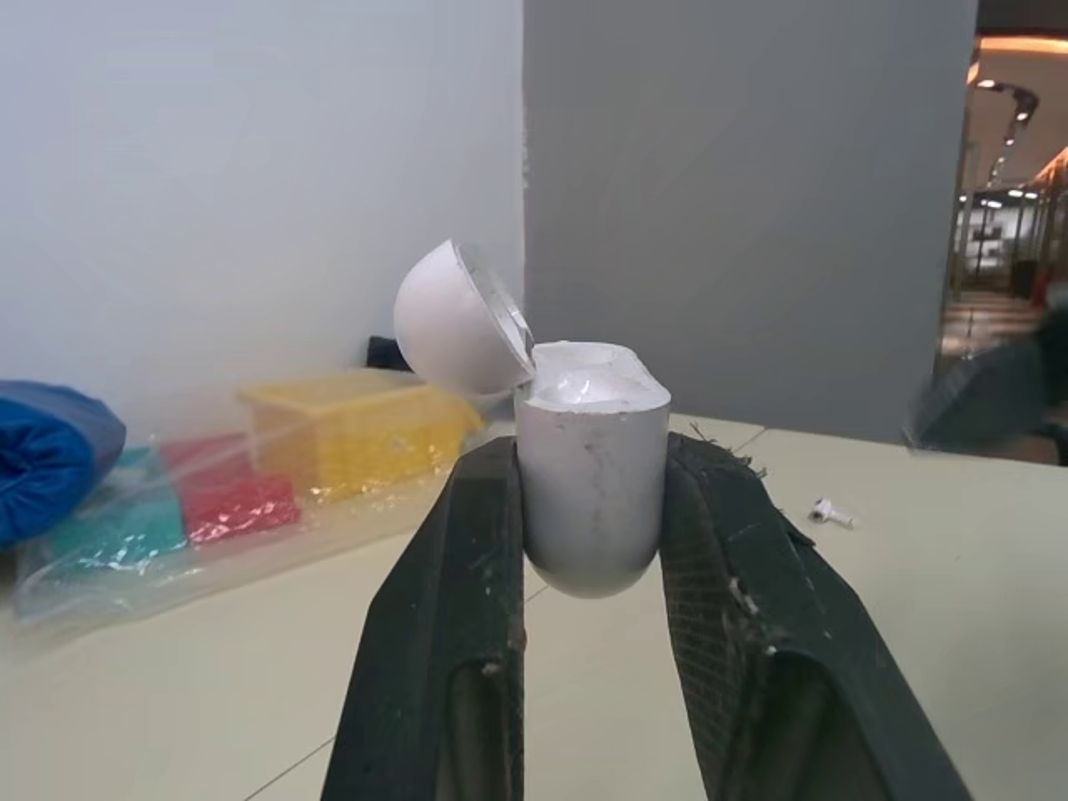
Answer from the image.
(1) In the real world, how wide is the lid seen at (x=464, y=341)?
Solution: About 0.017 m.
